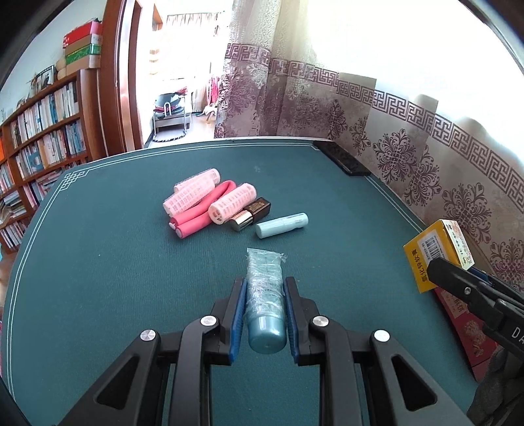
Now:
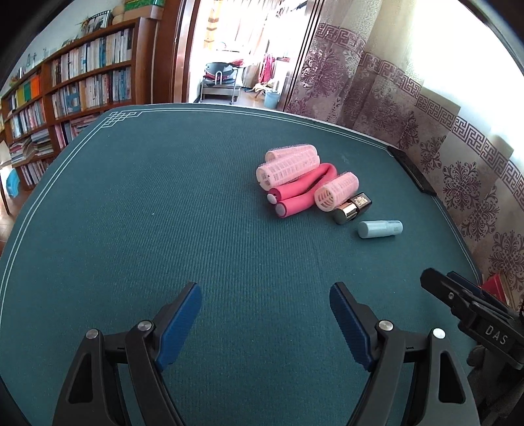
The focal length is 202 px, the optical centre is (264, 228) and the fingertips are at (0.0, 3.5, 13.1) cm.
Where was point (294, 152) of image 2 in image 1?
[192, 182]
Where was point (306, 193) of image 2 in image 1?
[204, 213]
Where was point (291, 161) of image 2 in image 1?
[186, 191]
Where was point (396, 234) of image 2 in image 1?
[302, 226]
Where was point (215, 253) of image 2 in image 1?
[137, 277]
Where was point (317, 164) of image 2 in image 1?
[212, 186]
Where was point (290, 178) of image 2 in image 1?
[190, 204]
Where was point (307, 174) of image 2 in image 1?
[207, 196]
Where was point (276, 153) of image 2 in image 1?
[179, 186]
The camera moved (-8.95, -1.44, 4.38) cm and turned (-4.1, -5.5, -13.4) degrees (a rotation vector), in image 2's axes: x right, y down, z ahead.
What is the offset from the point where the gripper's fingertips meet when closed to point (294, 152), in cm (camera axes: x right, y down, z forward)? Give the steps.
Same point in image 1: (192, 182)
Lens distortion: too large to triangulate
Depth ≈ 21.5 cm
Right of the camera ≈ 3.3 cm
Down from the camera ≈ -8.6 cm
Offset = (right, down, depth) - fingertips = (3.3, -8.6, 21.5) - (0.0, 3.5, 13.1) = (3.3, -12.1, 8.4) cm
Would closing now pinch that exact spot? no
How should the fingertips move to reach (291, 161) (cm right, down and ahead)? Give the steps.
Same point in image 1: (186, 191)
Lens distortion: too large to triangulate
Depth ≈ 20.4 cm
Right of the camera ≈ 2.8 cm
Down from the camera ≈ -7.1 cm
Offset = (right, down, depth) - fingertips = (2.8, -7.1, 20.4) - (0.0, 3.5, 13.1) = (2.8, -10.6, 7.3) cm
Would closing now pinch that exact spot? no
